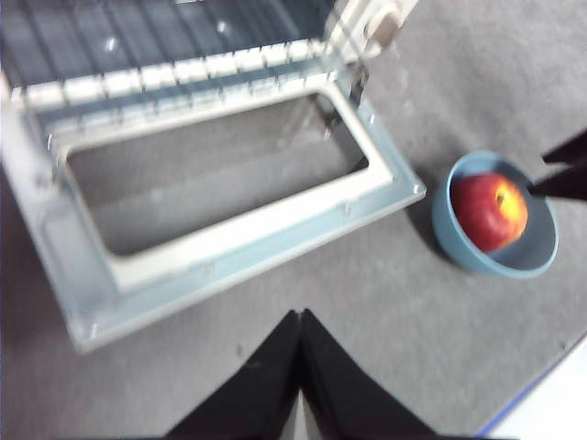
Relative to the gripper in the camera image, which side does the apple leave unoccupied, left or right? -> left
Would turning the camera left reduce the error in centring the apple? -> no
